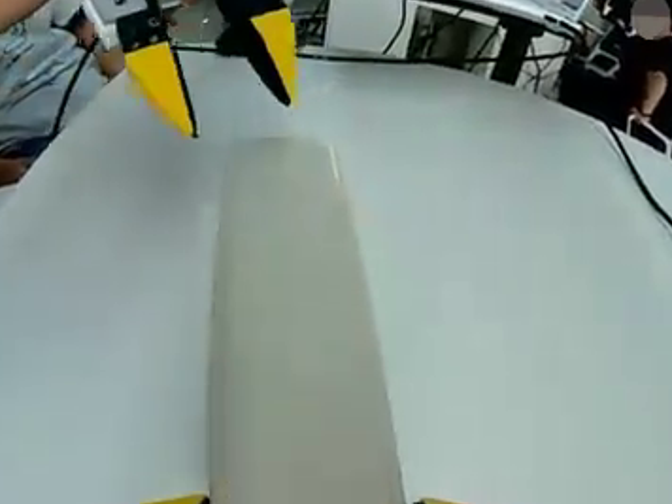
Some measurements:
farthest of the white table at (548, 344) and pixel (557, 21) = pixel (557, 21)
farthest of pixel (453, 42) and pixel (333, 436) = pixel (453, 42)
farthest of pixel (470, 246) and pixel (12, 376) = pixel (470, 246)
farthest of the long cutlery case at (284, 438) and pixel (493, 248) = pixel (493, 248)
